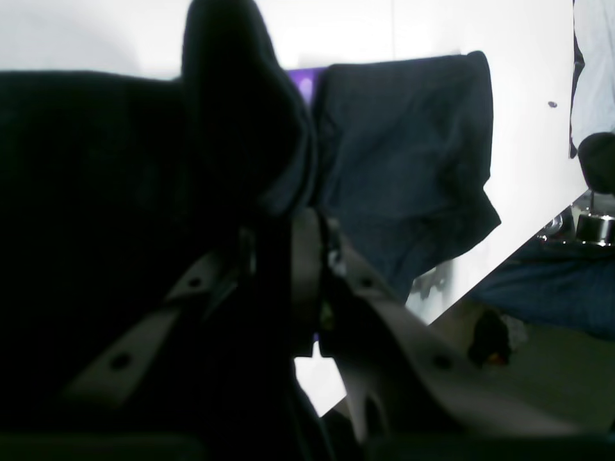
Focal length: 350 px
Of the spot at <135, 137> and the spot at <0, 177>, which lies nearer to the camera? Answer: The spot at <0, 177>
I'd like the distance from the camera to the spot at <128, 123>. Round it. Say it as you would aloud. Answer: Five inches
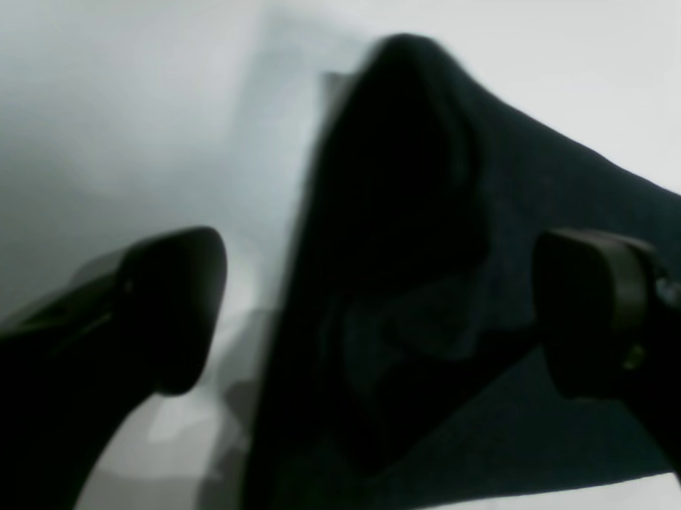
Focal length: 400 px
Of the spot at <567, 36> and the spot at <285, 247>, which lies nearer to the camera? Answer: The spot at <285, 247>
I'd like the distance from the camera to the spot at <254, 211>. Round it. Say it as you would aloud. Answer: Five inches
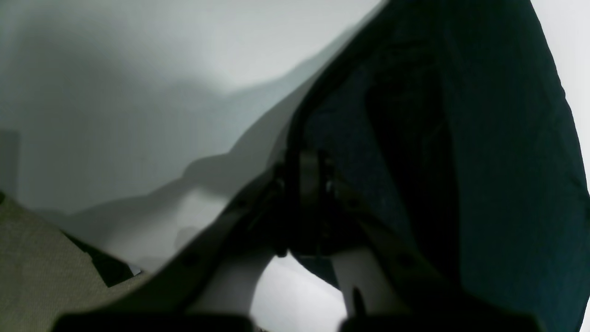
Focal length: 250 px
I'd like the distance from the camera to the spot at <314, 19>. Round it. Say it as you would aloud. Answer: Six inches
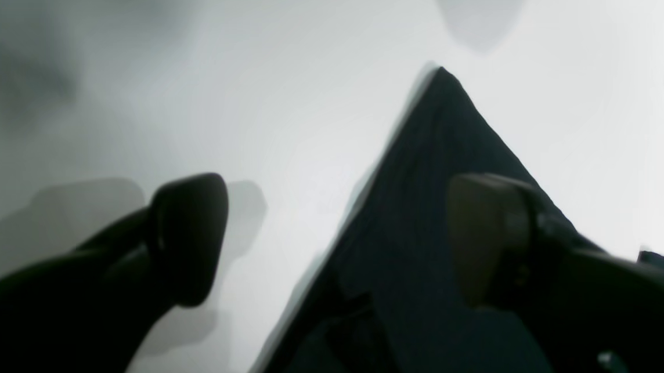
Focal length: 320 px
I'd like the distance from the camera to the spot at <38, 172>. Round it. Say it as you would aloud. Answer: Six inches
